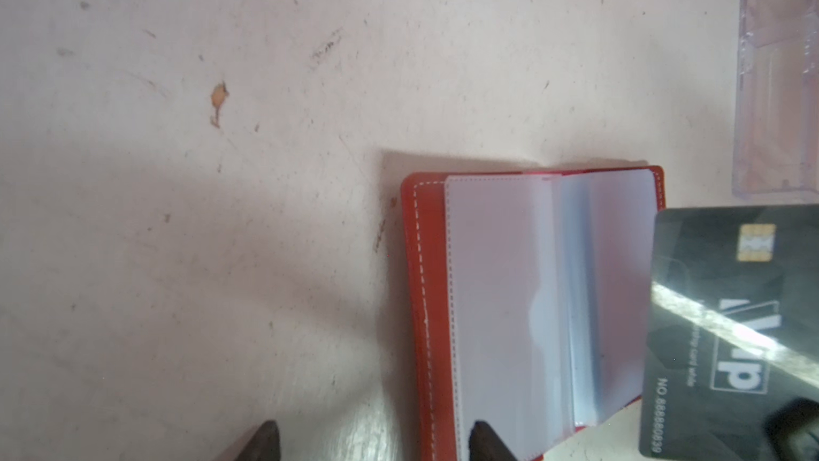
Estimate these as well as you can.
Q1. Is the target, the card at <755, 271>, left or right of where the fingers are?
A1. Right.

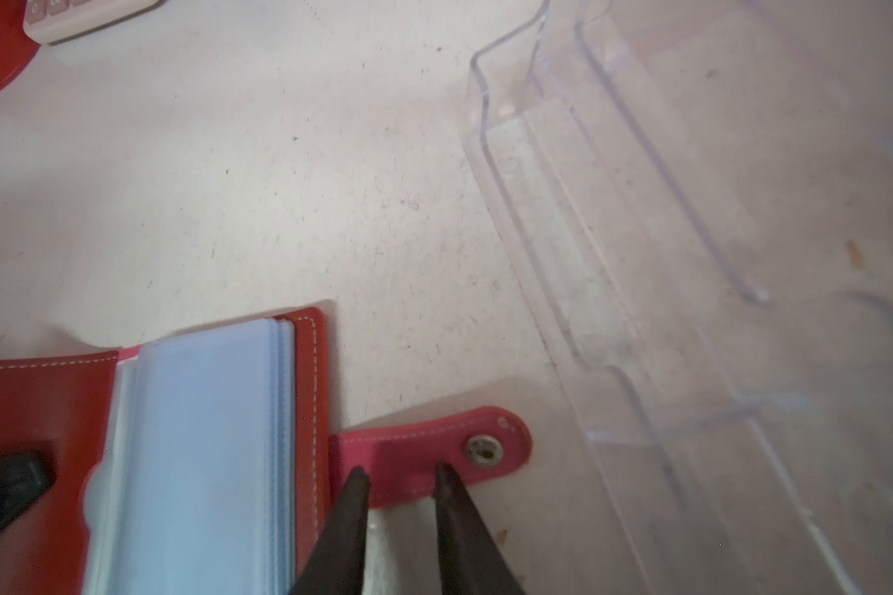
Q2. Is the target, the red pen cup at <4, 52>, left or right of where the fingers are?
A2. Left.

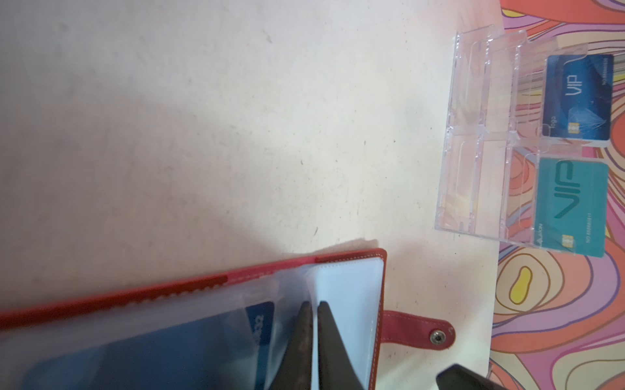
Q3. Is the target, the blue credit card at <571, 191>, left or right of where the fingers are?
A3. Right.

